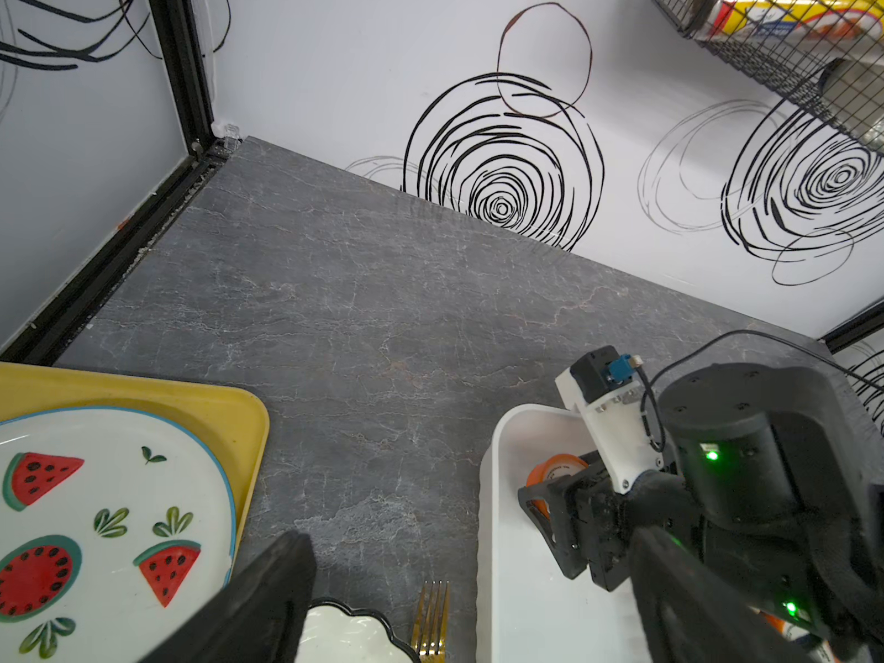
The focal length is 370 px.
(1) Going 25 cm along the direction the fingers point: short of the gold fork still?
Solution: No.
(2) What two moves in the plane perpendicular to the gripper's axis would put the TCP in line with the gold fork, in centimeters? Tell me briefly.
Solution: Go 3.0 cm left and 22.2 cm down.
